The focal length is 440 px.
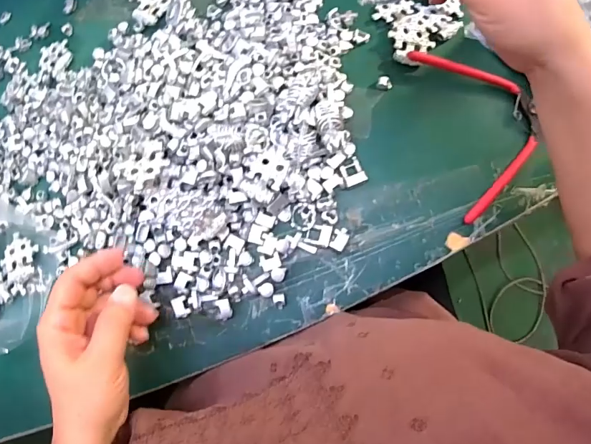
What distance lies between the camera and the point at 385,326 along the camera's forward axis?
0.231 m

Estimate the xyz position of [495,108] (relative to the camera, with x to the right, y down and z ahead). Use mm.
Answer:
(175, -98, 346)

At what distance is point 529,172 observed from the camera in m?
0.339

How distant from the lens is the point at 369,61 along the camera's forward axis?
1.153 ft

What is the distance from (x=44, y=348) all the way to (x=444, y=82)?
1.196 ft

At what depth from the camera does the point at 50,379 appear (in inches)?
8.97

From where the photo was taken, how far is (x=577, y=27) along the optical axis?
6.58 inches

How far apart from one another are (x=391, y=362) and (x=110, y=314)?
0.539ft

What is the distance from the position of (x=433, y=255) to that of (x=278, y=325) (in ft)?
0.427

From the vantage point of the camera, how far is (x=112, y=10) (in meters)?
0.360

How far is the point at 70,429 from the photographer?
226 millimetres

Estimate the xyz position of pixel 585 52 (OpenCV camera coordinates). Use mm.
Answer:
(144, -83, 171)

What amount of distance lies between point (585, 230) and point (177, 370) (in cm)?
31.5

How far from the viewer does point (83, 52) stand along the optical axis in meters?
0.358

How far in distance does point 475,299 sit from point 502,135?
77.5 centimetres

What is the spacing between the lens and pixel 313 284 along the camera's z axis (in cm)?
32.9

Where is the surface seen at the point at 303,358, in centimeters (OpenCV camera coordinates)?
(0.4, 7.4, 23.2)
